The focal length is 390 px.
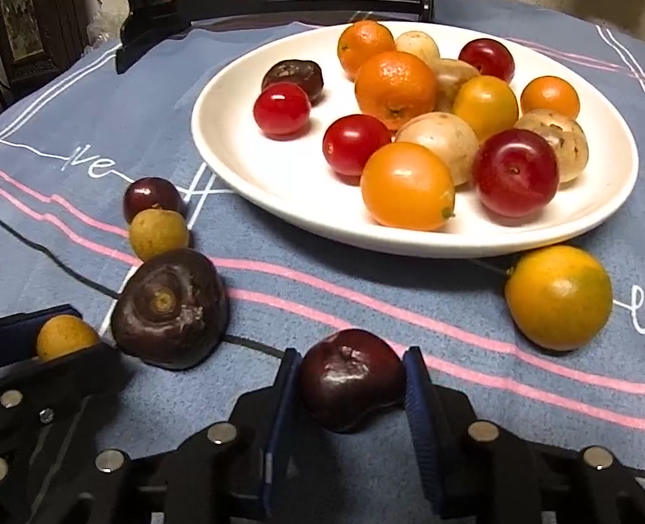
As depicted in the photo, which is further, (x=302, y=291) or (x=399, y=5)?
(x=399, y=5)

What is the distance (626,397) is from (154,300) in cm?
18.1

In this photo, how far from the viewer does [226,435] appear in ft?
0.257

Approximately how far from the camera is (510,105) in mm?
175

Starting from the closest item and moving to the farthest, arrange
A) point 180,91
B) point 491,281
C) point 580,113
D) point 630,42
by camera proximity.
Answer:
point 491,281, point 580,113, point 180,91, point 630,42

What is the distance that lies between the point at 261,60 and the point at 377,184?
172 mm

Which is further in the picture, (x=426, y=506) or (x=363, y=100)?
(x=363, y=100)

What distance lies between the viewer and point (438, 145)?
0.158 m

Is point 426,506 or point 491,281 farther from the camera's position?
point 491,281

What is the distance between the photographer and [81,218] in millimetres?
200

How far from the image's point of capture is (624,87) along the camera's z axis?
9.28 inches

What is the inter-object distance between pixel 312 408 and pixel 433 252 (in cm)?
6.4

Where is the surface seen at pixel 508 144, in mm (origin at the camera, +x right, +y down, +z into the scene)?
(74, -47, 138)

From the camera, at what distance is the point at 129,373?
0.139 metres

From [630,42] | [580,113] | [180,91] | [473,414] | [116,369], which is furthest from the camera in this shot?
[630,42]

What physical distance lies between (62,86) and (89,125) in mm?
161

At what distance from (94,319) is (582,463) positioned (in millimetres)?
188

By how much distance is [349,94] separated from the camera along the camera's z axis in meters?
0.245

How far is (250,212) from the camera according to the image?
0.593 ft

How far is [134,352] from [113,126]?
0.213 meters

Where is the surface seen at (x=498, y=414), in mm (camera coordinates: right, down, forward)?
(58, 52, 114)

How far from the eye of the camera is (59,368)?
0.334 ft

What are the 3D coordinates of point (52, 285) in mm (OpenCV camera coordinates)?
(-143, 12, 169)
